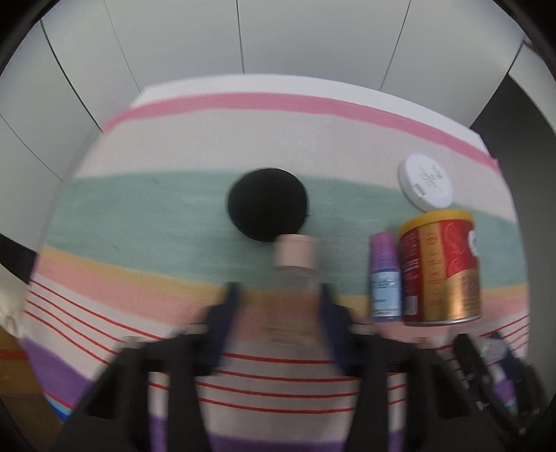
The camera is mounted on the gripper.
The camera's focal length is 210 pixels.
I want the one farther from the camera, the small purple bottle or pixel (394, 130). pixel (394, 130)
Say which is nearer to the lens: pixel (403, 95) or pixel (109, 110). pixel (403, 95)
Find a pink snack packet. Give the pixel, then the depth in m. not found
